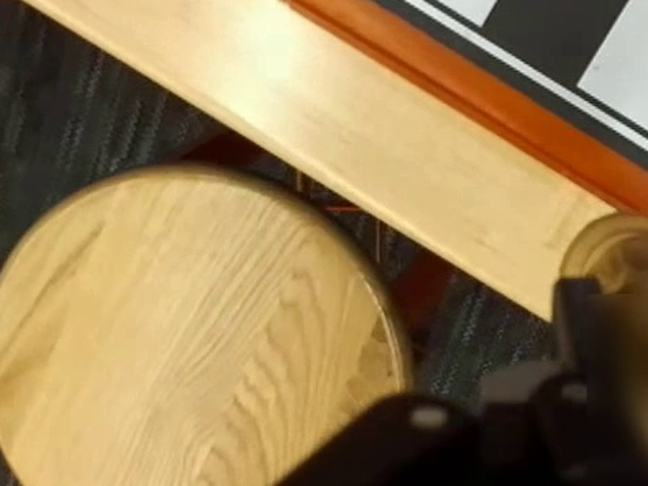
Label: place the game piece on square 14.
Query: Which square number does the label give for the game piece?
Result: The label says the game piece goes on square 14.
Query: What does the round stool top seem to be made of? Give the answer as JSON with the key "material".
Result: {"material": "wood"}
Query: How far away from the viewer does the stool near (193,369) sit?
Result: approximately 77.0 cm
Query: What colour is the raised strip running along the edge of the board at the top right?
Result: The strip is orange.
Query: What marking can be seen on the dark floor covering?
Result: The dark floor covering has lighter grey streaks on it.
